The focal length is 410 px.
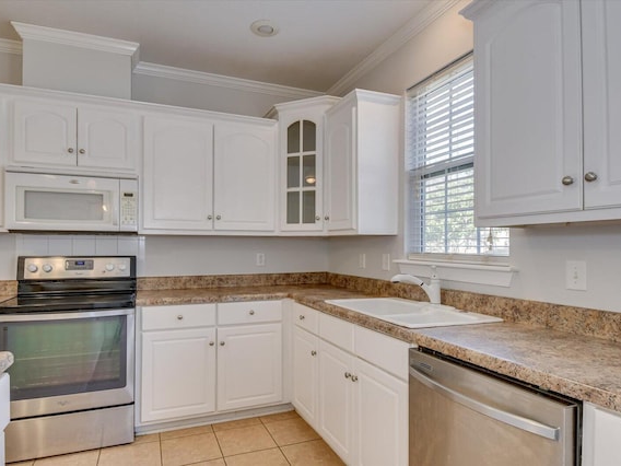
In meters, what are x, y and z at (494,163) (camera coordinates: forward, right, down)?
(1.60, 0.72, -0.27)

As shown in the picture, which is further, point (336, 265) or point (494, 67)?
point (336, 265)

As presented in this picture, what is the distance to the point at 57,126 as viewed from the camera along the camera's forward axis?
2.55 metres

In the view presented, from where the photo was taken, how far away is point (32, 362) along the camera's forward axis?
7.50ft

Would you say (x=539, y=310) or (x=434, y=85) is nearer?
(x=539, y=310)

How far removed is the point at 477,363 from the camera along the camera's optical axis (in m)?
1.28

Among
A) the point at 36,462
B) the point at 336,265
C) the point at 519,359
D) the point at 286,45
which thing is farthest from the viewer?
the point at 336,265

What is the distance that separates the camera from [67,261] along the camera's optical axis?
2.73 metres

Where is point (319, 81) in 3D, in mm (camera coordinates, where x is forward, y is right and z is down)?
(3445, 77, -1278)

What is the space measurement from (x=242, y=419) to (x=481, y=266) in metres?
1.92

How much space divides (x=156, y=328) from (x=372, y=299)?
1.37 metres

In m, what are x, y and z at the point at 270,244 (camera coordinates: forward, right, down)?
(3.46, -0.34, 0.10)

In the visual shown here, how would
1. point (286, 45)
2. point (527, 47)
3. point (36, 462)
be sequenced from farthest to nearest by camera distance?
point (286, 45), point (36, 462), point (527, 47)

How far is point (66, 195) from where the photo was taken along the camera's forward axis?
2.55 meters

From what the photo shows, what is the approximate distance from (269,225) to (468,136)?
5.11 ft

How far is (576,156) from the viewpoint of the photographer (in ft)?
4.24

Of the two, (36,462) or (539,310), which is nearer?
(539,310)

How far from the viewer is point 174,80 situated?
3.27 meters

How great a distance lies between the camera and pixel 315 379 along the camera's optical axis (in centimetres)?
247

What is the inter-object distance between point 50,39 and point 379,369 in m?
2.89

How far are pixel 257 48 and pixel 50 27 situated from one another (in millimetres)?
1328

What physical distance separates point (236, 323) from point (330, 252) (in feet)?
3.83

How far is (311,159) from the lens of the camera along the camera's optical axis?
10.1 feet
